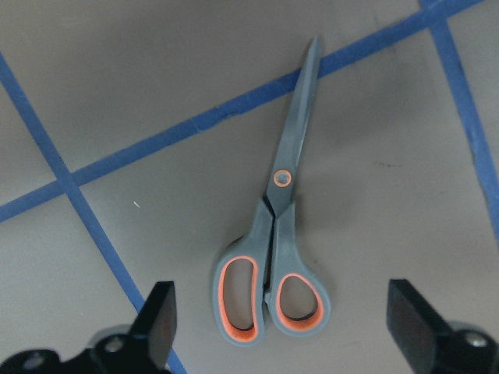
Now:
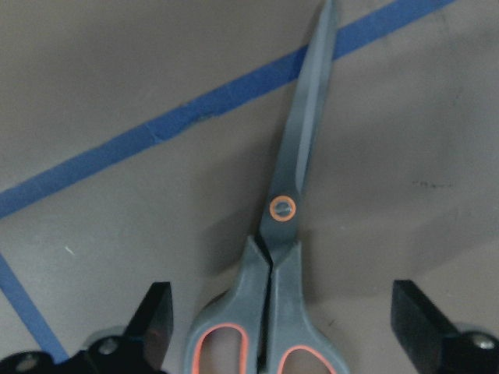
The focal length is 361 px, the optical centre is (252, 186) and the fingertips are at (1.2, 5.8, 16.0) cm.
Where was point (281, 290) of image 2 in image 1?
[281, 234]
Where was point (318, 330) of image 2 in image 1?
[306, 263]
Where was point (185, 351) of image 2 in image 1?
[214, 275]
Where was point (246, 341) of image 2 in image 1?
[256, 269]
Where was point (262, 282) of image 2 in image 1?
[267, 228]
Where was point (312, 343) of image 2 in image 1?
[301, 272]
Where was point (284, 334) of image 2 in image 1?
[282, 265]
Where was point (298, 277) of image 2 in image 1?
[292, 225]
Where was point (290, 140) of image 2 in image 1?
[290, 132]
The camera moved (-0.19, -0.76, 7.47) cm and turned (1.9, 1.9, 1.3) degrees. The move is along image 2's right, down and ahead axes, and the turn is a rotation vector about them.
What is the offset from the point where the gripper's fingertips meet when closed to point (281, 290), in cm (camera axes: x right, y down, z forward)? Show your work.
Match in image 1: (281, 234)
Lens distortion: small
Corrected for the turn = (281, 234) rotated by (-1.9, -1.9, -1.3) degrees = (270, 246)
Disparity in y = 246 - 290 = -44 px
Pixels from centre = 246 - 186 = 60 px
Depth = (focal length × move down - pixels from centre × move ahead) / disparity = (361 × (-0.76) - 60 × 7.47) / (-44) = (-274.36 - 448.2) / (-44) = -722.56 / (-44) = 16.4 cm
Right of the camera = (x - centre x) × depth / focal length = (281 - 252) × 16.4 / 361 = 1.3 cm
Down from the camera = (y - centre y) × depth / focal length = (290 - 186) × 16.4 / 361 = 4.7 cm
From the fingertips = (right, down, depth) - fingertips = (1.3, 4.7, 16.4) - (1.2, 5.8, 16.0) = (0.1, -1.1, 0.4) cm
Between the fingers? maybe
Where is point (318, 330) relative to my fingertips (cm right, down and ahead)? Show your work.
Match in image 1: (306, 263)
Lens distortion: small
Corrected for the turn = (306, 263) rotated by (-1.9, -1.9, -1.3) degrees = (296, 274)
Disparity in y = 274 - 330 = -56 px
Pixels from centre = 274 - 186 = 88 px
Depth = (focal length × move down - pixels from centre × move ahead) / disparity = (361 × (-0.76) - 88 × 7.47) / (-56) = (-274.36 - 657.36) / (-56) = -931.72 / (-56) = 16.6 cm
Right of the camera = (x - centre x) × depth / focal length = (318 - 252) × 16.6 / 361 = 3.0 cm
Down from the camera = (y - centre y) × depth / focal length = (330 - 186) × 16.6 / 361 = 6.6 cm
From the fingertips = (right, down, depth) - fingertips = (3.0, 6.6, 16.6) - (1.2, 5.8, 16.0) = (1.8, 0.8, 0.6) cm
Between the fingers? yes
